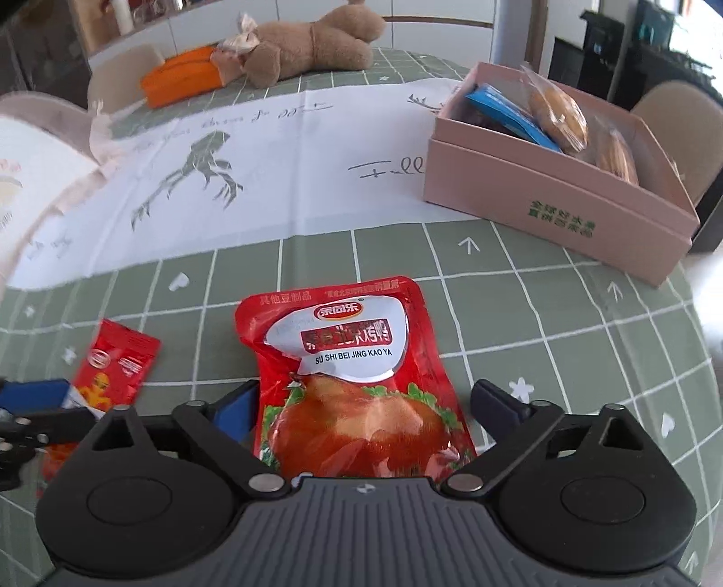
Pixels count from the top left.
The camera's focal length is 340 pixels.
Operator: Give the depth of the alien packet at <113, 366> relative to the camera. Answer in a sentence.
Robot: It's roughly 6.2 in from the lens.
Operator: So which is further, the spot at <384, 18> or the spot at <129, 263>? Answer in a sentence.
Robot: It would be the spot at <384, 18>.
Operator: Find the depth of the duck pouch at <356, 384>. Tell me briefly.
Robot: Roughly 4.8 in.
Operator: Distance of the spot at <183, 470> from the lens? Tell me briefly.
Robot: Approximately 2.1 in.
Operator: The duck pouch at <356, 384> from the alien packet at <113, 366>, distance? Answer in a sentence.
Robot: The distance is about 5.9 in.
